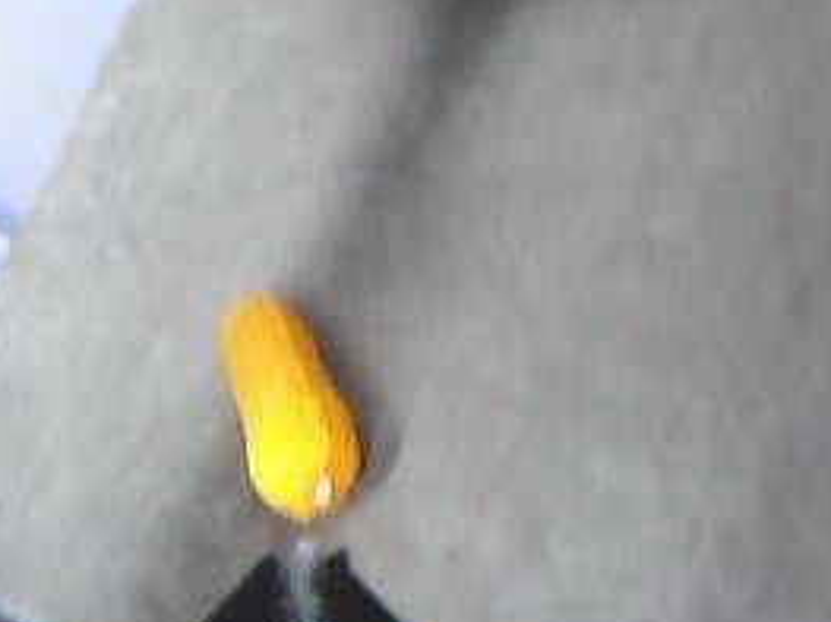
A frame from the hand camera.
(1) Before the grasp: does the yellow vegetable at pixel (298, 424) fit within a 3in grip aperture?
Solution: yes
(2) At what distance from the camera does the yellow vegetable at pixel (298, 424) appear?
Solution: ~22in
